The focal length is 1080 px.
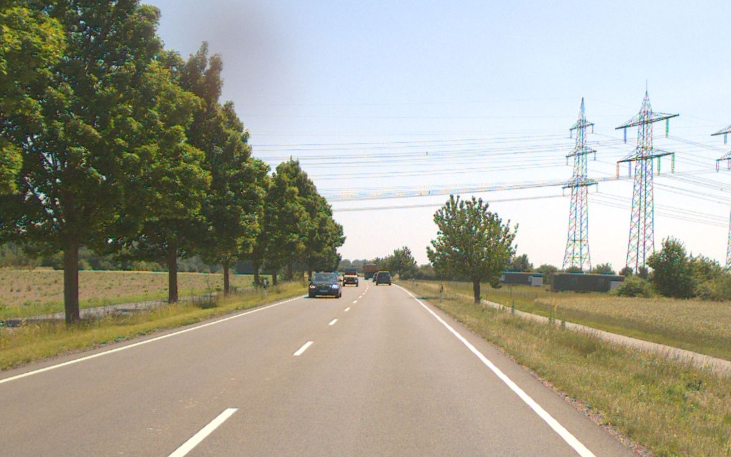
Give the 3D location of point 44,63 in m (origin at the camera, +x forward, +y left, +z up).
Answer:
(17.06, 4.92, 2.40)

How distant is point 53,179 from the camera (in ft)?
101

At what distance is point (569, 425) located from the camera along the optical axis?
11026mm

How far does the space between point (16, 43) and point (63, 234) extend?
17213mm

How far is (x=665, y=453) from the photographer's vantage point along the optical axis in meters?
9.37

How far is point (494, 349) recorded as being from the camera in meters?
22.2

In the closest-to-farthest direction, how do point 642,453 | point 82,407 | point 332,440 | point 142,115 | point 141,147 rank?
point 642,453 → point 332,440 → point 82,407 → point 141,147 → point 142,115

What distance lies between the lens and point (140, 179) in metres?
34.8

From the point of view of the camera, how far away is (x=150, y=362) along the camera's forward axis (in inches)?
720

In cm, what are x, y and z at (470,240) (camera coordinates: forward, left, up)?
(6813, -667, -71)

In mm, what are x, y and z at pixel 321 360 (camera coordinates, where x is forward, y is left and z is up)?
(19071, 774, -2215)

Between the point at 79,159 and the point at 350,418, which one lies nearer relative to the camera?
the point at 350,418

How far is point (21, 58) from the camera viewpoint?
16967 millimetres

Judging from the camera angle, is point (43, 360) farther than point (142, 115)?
No

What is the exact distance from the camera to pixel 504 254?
69.5 m

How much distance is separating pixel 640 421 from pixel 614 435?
0.75 m

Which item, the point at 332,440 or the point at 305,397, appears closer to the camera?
the point at 332,440

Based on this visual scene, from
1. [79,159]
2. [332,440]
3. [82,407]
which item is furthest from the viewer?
[79,159]

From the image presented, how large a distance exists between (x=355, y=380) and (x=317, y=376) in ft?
2.96

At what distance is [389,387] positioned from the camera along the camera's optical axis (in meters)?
14.7

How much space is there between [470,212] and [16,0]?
5555cm

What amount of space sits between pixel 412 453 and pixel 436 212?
62.1 meters

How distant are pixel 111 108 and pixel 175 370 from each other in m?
16.2
